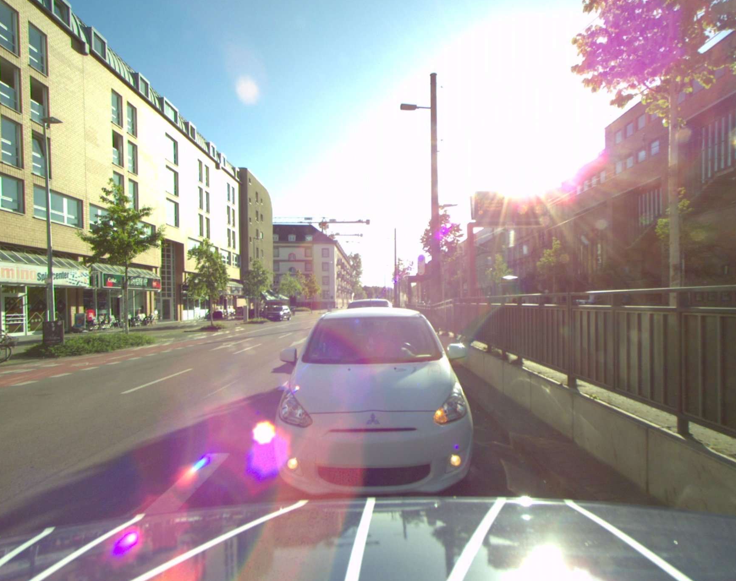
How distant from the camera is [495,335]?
248 inches

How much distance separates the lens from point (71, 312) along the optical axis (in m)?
23.1

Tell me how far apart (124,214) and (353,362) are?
17.5m

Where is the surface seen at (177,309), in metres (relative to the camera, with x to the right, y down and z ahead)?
(-17.58, 1.86, 35.75)

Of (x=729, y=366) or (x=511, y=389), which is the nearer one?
(x=729, y=366)

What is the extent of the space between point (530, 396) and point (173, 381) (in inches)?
308

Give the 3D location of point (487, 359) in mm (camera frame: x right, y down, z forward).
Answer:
(2044, 1194, 6518)

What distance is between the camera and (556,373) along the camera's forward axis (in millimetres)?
4105

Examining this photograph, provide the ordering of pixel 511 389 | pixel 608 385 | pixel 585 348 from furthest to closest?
pixel 511 389 > pixel 585 348 > pixel 608 385

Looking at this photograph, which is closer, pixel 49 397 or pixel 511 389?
pixel 511 389

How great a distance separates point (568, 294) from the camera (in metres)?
52.8

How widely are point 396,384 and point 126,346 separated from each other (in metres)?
17.2

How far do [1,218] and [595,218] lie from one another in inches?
2192

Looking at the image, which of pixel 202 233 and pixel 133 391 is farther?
pixel 202 233

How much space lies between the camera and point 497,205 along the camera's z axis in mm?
8493

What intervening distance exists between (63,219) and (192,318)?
17766 millimetres

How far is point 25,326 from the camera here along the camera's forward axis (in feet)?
66.6

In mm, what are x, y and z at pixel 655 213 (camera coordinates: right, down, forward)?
(28838, -7658, 38526)

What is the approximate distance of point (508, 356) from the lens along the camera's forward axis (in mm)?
5638

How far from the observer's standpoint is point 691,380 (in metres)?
2.37

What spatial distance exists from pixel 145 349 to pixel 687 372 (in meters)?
18.5

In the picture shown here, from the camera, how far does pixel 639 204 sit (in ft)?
134

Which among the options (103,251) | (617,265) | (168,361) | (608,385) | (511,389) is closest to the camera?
(608,385)
